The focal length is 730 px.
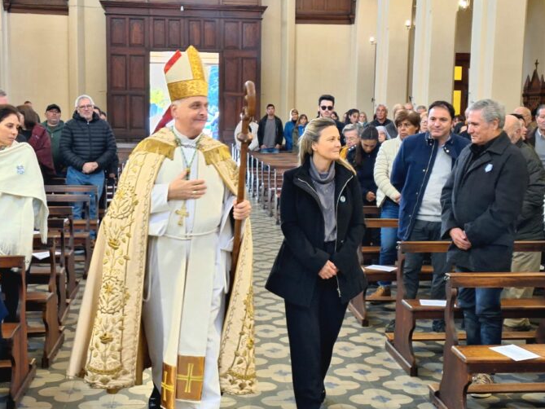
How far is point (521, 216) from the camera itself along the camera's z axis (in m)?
5.92

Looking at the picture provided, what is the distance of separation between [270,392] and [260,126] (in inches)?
540

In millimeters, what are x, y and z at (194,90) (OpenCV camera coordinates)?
(-376, -550, 3495)

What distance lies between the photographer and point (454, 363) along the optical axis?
13.1ft

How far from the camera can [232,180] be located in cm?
366

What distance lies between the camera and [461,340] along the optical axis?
5.24 meters

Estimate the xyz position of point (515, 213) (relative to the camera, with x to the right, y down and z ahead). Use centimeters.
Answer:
(140, 5, 418)

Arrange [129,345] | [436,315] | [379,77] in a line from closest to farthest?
[129,345] → [436,315] → [379,77]

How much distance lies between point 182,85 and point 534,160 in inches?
133

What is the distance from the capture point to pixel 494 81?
10.8 metres

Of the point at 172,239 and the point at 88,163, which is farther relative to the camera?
the point at 88,163

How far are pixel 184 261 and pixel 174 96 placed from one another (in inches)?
31.7

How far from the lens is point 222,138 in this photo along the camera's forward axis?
1980 centimetres

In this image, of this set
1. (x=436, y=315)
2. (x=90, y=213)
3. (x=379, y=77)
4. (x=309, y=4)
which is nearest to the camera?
(x=436, y=315)

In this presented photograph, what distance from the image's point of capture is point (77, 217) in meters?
8.08

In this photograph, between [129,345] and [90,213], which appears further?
[90,213]

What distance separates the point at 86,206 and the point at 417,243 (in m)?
3.59

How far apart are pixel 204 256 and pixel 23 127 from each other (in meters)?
4.92

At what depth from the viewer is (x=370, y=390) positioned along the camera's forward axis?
4.49 metres

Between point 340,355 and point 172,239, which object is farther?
point 340,355

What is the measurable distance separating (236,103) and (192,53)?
1629 cm

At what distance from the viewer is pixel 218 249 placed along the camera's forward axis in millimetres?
3644

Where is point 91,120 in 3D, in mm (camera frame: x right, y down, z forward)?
(-2088, -964, 8392)
